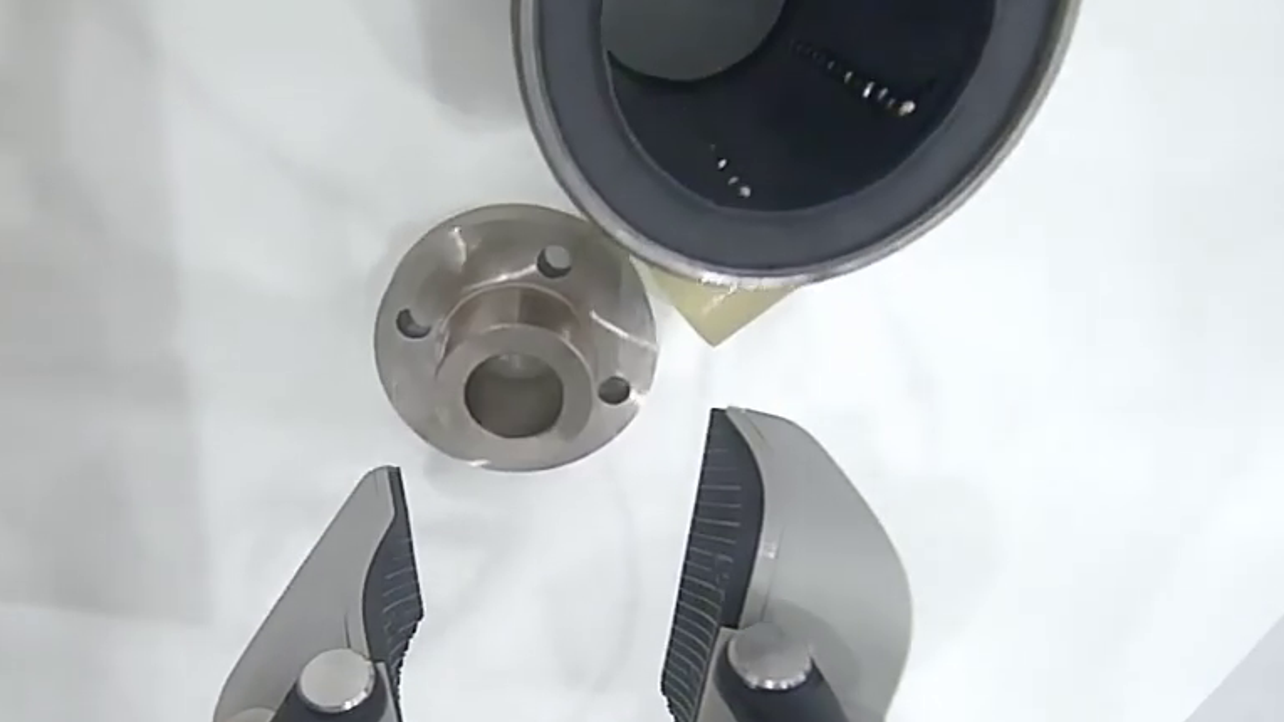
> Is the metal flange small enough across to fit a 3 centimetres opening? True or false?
False.
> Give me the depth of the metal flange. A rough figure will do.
The camera is 15 centimetres from the metal flange.
